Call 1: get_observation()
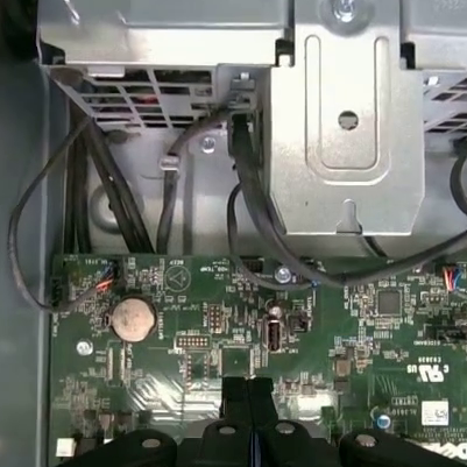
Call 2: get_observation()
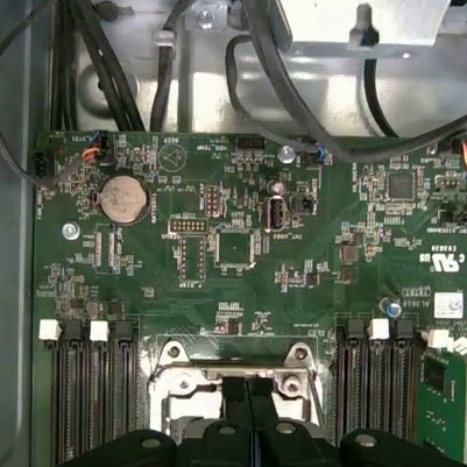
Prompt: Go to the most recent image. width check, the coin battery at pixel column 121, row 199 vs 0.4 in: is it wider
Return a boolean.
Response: true

